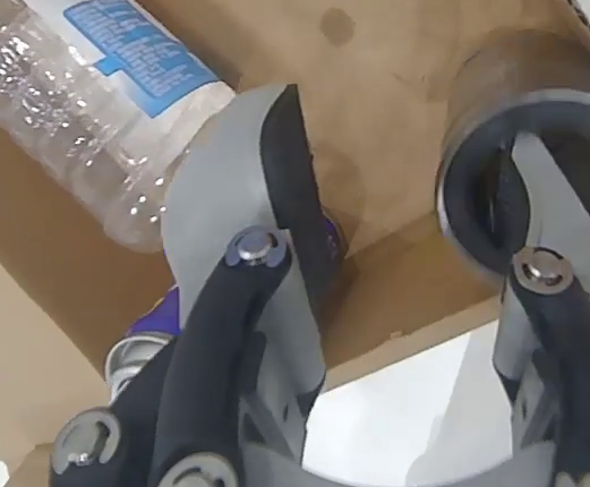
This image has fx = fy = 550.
Q: Which is farther out, pixel <225, 302> or pixel <161, 165>?
Options: pixel <225, 302> | pixel <161, 165>
A: pixel <161, 165>
Q: Which is farther out, pixel <96, 359> or pixel <184, 153>?
Options: pixel <96, 359> | pixel <184, 153>
A: pixel <96, 359>
Q: Which is farther out, pixel <571, 340> or pixel <359, 273>?
Options: pixel <571, 340> | pixel <359, 273>
A: pixel <359, 273>
Q: camera to pixel <120, 131> distance pls
Options: 7.4 inches | 13.2 inches
A: 7.4 inches
Q: How far is it from pixel <571, 340> over to pixel <184, 153>?
Options: 5.7 inches | 3.0 inches
A: 5.7 inches
Q: What's the as-the-crow-flies distance from pixel <96, 359> to pixel <359, 273>?
Options: 4.3 inches | 3.0 inches
A: 4.3 inches
